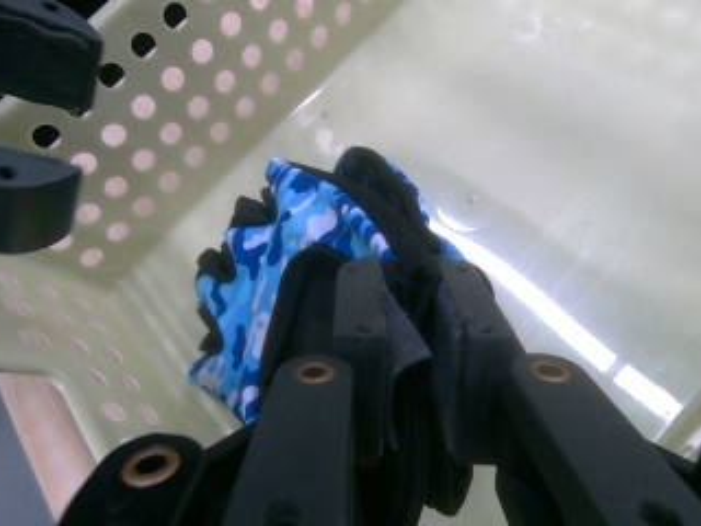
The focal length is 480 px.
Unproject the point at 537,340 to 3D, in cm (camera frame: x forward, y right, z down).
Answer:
(15.6, 6.2, 2.6)

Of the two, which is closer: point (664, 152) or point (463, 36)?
point (664, 152)

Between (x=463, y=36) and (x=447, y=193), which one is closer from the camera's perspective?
(x=447, y=193)

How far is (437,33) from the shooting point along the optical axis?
0.213 metres

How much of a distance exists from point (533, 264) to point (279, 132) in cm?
12.7

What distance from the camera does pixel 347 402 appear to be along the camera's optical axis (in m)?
0.061

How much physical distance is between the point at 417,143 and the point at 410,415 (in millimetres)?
136

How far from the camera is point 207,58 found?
0.611 ft

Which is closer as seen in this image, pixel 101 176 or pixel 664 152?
pixel 664 152

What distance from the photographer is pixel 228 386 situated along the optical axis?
157mm

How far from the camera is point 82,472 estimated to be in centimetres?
18.7

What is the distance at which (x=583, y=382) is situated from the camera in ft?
0.210

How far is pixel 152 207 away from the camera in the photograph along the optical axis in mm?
207

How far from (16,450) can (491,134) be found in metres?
0.183

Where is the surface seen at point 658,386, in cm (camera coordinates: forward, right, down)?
(14.0, 9.2, 3.7)

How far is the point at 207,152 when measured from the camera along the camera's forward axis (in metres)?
0.210

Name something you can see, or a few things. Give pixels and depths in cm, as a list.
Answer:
- basket floor [605,165]: 17.0 cm
